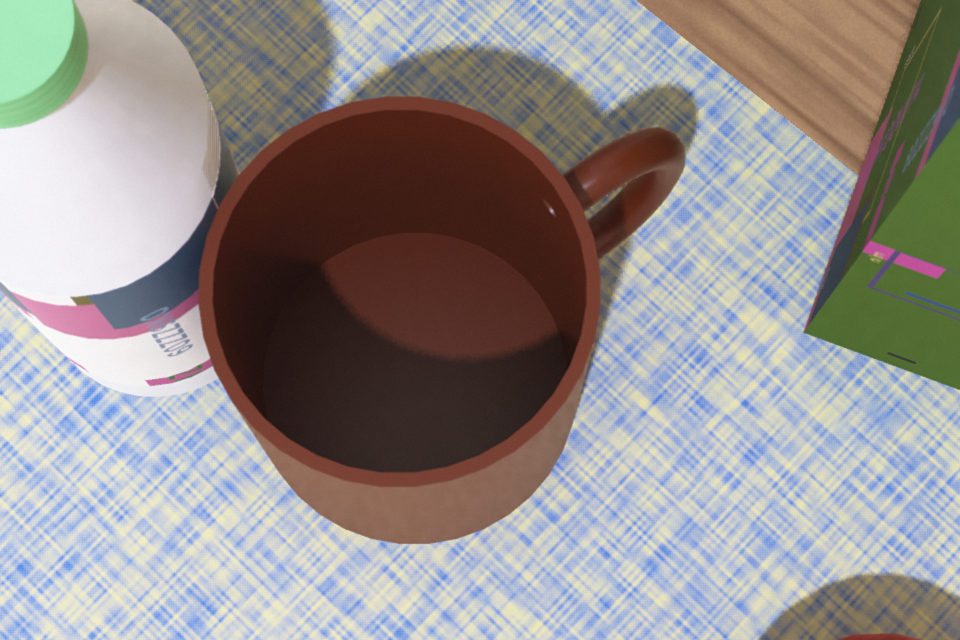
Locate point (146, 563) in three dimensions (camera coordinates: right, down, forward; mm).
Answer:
(-86, 63, 513)

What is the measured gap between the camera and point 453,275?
1.725 ft

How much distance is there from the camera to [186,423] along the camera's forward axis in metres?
0.521

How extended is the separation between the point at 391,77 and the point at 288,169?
107 mm

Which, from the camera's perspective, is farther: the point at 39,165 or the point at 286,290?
the point at 286,290

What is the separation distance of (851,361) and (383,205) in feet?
0.428

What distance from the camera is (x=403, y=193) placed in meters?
0.493

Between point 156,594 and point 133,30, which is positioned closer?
point 133,30

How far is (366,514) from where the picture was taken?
1.522 feet

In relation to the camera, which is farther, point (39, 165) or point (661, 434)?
point (661, 434)

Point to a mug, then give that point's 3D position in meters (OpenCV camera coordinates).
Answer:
(417, 306), at (-0.016, -0.004, 0.524)

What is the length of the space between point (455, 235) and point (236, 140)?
0.066 meters

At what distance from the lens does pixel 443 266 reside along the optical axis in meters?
0.526

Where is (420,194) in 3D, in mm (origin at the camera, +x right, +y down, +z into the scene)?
(-15, -31, 493)

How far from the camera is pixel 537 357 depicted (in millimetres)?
521

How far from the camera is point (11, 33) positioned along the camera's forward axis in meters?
0.346

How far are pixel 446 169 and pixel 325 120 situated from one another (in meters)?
0.048

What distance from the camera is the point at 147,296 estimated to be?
0.428 meters
